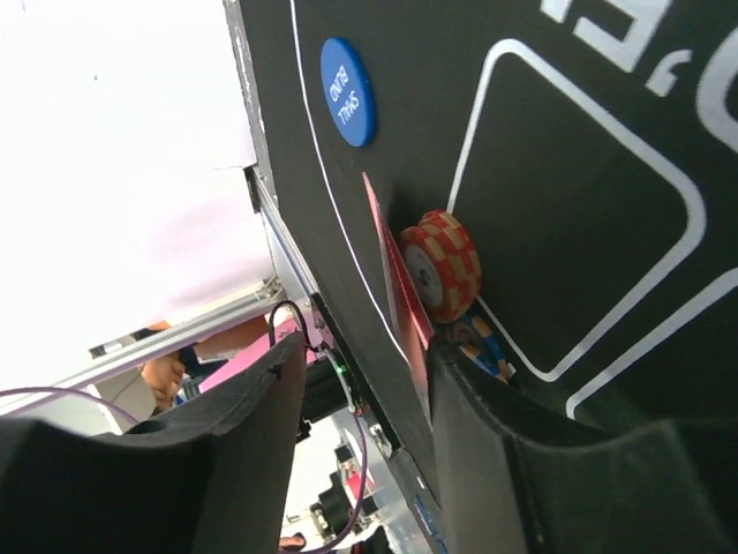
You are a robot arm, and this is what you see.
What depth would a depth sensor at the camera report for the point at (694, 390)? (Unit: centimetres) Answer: 10.3 cm.
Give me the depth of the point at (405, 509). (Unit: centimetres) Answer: 55.5 cm.
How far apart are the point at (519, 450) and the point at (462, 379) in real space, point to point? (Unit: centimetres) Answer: 4.1 cm.
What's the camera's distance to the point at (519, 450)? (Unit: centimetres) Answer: 6.0 cm.
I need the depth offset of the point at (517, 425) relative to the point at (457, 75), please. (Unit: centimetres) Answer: -6.3 cm.
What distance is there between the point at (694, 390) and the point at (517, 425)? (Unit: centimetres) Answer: 5.9 cm.
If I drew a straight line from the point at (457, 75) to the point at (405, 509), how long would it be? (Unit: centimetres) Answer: 54.1 cm.
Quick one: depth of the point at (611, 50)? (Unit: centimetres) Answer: 9.0 cm.
